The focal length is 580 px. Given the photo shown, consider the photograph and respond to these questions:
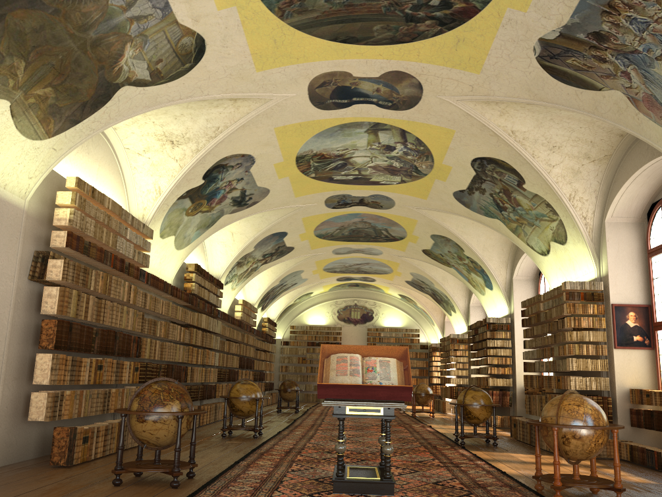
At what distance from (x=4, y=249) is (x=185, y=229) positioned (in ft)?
24.1

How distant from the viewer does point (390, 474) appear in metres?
7.65

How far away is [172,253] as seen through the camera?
54.0 ft

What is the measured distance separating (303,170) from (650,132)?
30.5 feet

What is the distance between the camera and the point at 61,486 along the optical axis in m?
7.62

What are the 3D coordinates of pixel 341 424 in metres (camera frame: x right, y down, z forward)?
(0.14, 2.36, 7.81)

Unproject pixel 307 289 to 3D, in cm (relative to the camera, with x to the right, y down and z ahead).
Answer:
(-147, 255, 3613)

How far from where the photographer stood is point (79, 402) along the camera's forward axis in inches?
405

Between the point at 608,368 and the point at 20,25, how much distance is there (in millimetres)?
12897

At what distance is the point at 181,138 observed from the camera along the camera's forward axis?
1313 centimetres

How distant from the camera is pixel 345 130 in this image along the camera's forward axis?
1444 cm

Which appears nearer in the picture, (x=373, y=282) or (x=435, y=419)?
(x=435, y=419)

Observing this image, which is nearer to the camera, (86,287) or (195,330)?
(86,287)

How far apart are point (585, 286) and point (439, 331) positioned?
24.2 meters

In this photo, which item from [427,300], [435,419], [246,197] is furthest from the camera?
[427,300]

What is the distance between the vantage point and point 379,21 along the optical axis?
33.0ft

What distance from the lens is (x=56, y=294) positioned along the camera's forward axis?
9.66 metres

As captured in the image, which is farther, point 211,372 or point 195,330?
point 211,372

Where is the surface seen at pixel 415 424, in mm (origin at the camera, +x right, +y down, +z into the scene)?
(2966, 6130, 20261)

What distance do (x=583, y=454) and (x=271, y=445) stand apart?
7.03 m

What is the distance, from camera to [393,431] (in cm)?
1714

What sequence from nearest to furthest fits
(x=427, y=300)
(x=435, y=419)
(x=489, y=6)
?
(x=489, y=6)
(x=435, y=419)
(x=427, y=300)

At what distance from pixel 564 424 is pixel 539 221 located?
8528 mm
